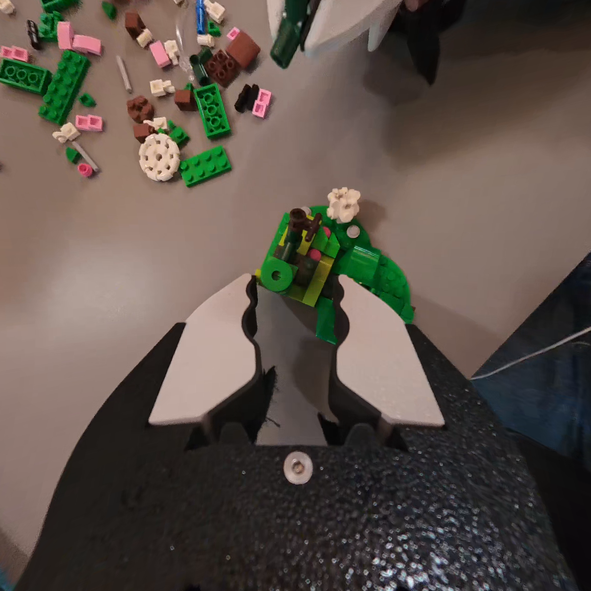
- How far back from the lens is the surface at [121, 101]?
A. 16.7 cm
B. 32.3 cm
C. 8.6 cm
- A. 16.7 cm
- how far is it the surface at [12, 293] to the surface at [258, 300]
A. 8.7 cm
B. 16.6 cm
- B. 16.6 cm
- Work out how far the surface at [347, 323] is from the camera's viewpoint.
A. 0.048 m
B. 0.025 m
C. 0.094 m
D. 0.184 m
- C. 0.094 m
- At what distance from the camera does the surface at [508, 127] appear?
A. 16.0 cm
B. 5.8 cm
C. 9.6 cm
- A. 16.0 cm
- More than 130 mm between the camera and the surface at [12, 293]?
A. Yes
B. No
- A. Yes
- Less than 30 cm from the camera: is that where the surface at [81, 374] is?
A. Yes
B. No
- A. Yes
